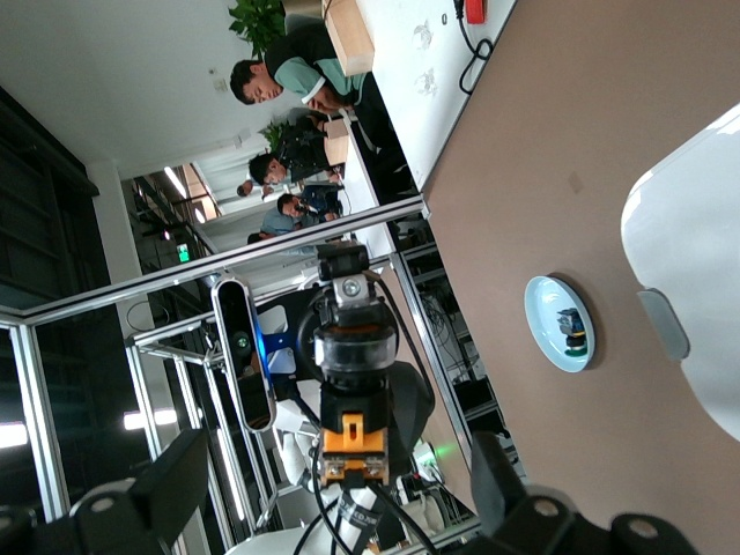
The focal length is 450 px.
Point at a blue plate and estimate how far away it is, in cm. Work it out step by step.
Location: (548, 295)
Edges: (536, 276), (583, 369)
Size in the image = √((583 − 536)² + (369 − 276)²) = 104 px
True size ≈ 18.8 cm
Depth = focal length × true size ÷ size in the image = 450 × 18.8 ÷ 104 = 81.3 cm
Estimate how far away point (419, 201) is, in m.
1.392
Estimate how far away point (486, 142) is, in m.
0.918
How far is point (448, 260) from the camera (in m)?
1.360
